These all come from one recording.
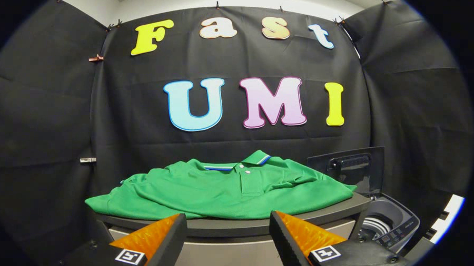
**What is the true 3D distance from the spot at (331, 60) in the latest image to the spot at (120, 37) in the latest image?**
~57 inches

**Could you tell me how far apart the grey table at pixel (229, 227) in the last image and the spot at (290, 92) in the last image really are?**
~36 inches

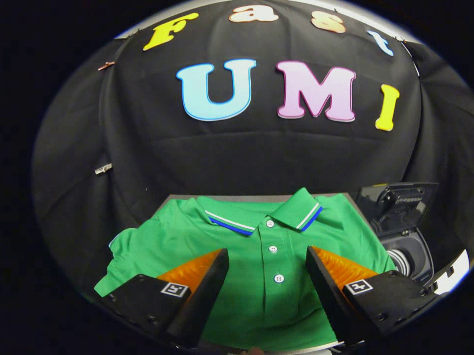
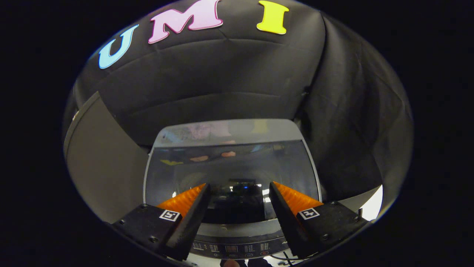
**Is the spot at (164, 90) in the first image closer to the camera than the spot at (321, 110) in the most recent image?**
no

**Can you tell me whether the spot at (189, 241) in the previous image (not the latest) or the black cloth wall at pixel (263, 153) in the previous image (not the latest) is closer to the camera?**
the spot at (189, 241) in the previous image (not the latest)

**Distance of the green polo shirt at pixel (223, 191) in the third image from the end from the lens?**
~10 inches

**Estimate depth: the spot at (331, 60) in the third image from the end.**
~38 inches

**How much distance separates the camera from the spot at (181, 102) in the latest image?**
~23 inches

